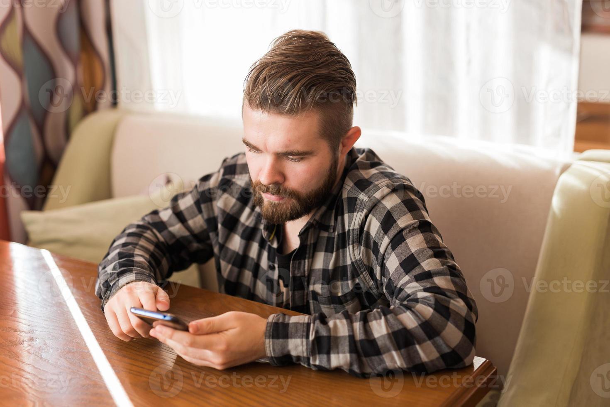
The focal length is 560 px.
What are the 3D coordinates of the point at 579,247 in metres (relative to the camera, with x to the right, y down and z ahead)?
(0.58, 0.09, 1.18)

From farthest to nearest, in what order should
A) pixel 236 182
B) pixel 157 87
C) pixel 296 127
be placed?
pixel 157 87 > pixel 236 182 > pixel 296 127

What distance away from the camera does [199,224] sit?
1437mm

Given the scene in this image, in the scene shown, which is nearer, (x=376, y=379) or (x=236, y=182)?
(x=376, y=379)

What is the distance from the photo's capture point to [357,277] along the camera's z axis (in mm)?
1214

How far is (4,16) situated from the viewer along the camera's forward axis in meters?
2.20

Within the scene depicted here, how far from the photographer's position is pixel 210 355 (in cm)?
89

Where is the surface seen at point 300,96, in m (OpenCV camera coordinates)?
(-0.01, -0.21, 1.11)

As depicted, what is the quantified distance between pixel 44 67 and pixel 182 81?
627 millimetres

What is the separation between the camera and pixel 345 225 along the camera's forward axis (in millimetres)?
1221

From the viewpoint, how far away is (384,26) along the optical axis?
1.74 metres

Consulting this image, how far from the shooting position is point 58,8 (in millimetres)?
2396

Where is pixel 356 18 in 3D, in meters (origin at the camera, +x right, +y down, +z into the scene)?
(0.16, -0.59, 1.78)

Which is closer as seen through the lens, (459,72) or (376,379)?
(376,379)

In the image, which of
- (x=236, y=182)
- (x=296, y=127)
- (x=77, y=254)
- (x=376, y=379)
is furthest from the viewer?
(x=77, y=254)

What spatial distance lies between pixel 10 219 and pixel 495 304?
2006mm

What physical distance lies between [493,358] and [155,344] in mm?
922

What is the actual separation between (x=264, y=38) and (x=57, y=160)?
47.1 inches

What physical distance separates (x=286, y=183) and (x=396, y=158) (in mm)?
550

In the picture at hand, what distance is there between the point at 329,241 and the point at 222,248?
1.03 ft

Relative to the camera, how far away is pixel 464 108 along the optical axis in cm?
165

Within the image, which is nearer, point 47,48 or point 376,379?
point 376,379

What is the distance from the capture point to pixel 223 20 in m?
2.12
